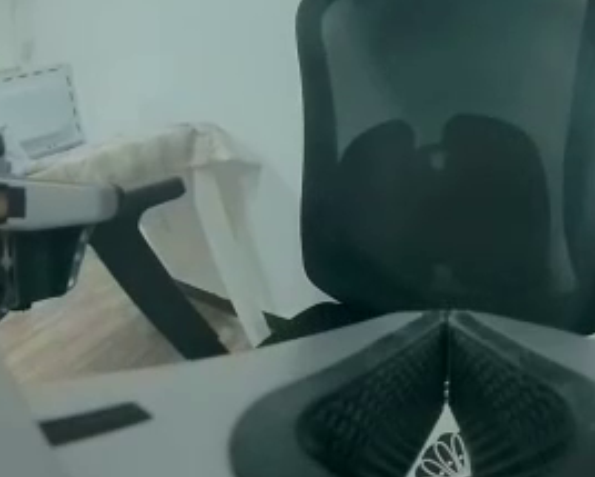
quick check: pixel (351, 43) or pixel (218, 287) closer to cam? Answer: pixel (351, 43)
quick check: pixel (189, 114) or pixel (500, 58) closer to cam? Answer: pixel (500, 58)
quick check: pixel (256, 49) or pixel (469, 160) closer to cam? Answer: pixel (469, 160)
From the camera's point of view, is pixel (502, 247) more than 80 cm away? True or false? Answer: False
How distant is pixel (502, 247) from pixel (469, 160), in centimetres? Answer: 12.0
